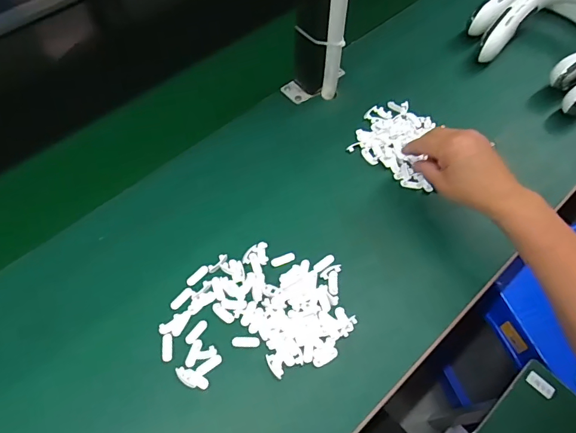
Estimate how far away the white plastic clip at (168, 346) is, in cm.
44.1
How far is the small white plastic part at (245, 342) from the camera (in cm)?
44.2
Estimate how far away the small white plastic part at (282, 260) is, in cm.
49.0
